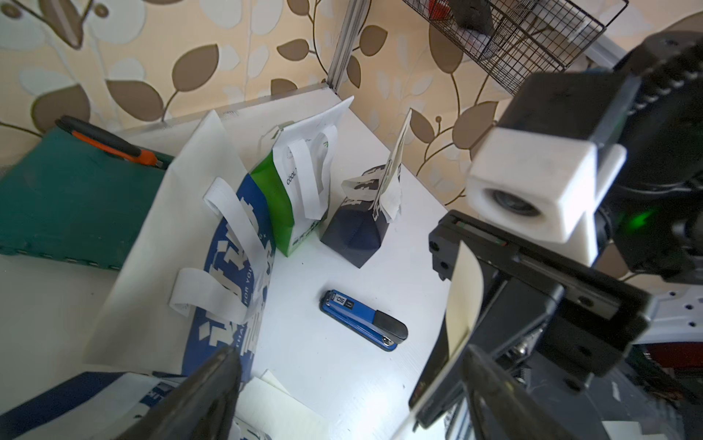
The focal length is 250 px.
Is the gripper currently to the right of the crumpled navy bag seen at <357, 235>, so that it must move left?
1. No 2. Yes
1. No
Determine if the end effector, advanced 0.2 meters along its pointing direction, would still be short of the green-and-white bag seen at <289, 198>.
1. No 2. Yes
2. Yes
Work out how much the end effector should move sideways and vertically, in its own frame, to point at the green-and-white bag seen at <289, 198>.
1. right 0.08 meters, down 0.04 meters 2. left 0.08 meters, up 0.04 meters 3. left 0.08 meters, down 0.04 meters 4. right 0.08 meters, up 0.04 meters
3. left 0.08 meters, down 0.04 meters
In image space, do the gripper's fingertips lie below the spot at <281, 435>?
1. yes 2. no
2. no
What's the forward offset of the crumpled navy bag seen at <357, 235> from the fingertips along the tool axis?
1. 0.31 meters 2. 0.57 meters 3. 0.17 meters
1. 0.31 meters
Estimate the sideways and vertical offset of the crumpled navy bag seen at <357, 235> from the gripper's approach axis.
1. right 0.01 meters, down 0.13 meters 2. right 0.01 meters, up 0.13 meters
1. right 0.01 meters, down 0.13 meters
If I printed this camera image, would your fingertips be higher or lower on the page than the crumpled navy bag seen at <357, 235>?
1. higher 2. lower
2. lower
